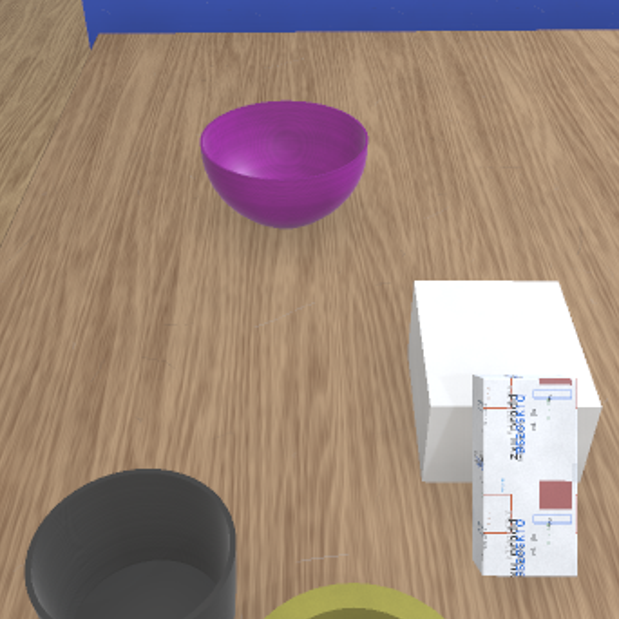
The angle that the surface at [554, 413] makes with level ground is 50 degrees.
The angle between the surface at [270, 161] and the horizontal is 50 degrees.
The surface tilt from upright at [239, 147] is 23 degrees.
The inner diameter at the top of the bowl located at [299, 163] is 11.3 centimetres.
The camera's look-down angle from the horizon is 39 degrees.
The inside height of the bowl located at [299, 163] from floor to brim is 6.0 centimetres.
